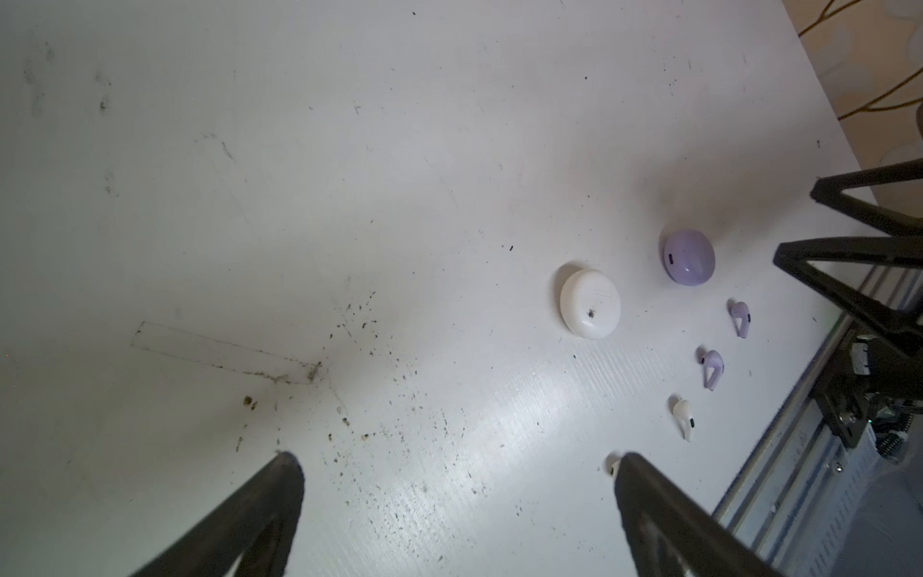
How much farther forward along the tool axis is the lavender earbud at <738, 311> than the fingertips? 20.6 centimetres.
Compute the distance from the fingertips to the white earbud at <680, 409>. 24.9 centimetres.
Compared with the jaws, is the lavender earbud at <738, 311> on the left or the right? Right.
